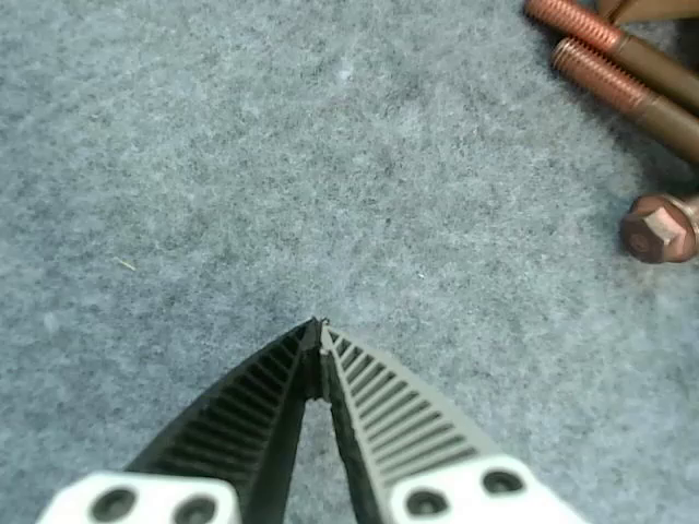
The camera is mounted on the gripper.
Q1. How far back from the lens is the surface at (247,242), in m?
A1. about 0.137m

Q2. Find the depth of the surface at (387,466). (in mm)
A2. about 78mm

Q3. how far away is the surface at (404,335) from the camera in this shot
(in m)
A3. about 0.135m

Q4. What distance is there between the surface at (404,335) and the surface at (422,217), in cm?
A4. about 3.3cm

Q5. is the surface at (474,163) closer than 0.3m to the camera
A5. yes

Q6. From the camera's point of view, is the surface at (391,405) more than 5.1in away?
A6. no

